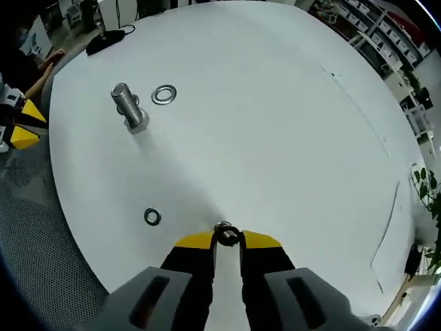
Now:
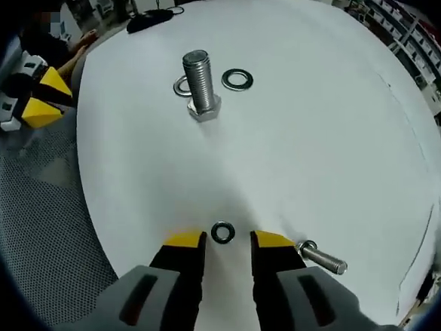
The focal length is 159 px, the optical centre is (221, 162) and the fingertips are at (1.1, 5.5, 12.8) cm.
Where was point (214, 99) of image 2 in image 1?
[142, 115]
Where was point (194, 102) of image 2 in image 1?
[127, 119]
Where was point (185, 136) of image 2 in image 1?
[124, 146]
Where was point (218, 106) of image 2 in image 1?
[146, 120]
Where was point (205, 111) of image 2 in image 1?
[136, 125]
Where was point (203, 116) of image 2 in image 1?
[136, 129]
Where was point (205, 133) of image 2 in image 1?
[138, 142]
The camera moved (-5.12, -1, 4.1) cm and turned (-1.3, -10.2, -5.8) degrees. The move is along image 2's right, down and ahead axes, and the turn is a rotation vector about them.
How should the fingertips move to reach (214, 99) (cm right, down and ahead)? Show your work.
Match in image 1: (142, 115)
Lens distortion: too large to triangulate
Estimated depth ~ 14.1 cm
Right of the camera ~ -0.7 cm
Down from the camera ~ -5.9 cm
Offset = (right, down, depth) - fingertips = (-0.7, -5.9, 14.1) - (1.1, 5.5, 12.8) = (-1.8, -11.4, 1.3) cm
Between the fingers? no
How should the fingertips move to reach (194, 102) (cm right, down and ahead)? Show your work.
Match in image 1: (127, 119)
Lens distortion: too large to triangulate
Estimated depth ~ 13.9 cm
Right of the camera ~ -2.6 cm
Down from the camera ~ -5.6 cm
Offset = (right, down, depth) - fingertips = (-2.6, -5.6, 13.9) - (1.1, 5.5, 12.8) = (-3.7, -11.1, 1.1) cm
Between the fingers? no
